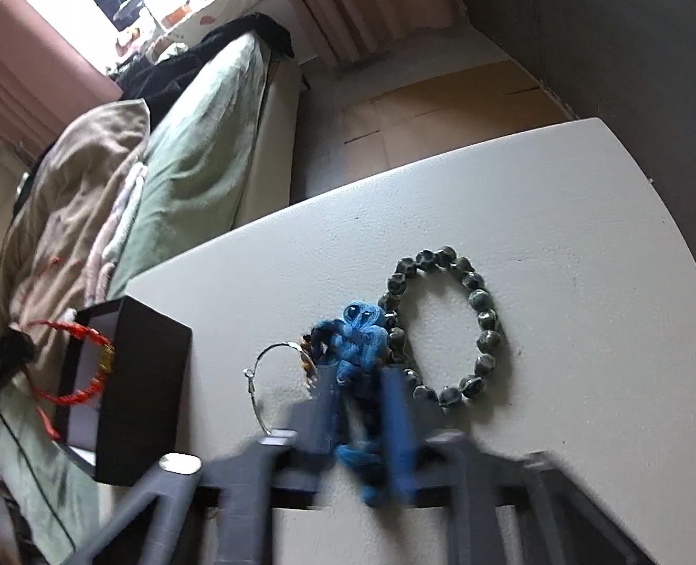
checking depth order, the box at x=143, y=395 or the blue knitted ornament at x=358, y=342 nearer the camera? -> blue knitted ornament
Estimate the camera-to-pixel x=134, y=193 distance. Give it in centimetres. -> 41.6
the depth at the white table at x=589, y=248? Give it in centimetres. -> 11.7
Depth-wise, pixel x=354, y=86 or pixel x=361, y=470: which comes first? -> pixel x=361, y=470
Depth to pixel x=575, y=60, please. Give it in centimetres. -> 49.8
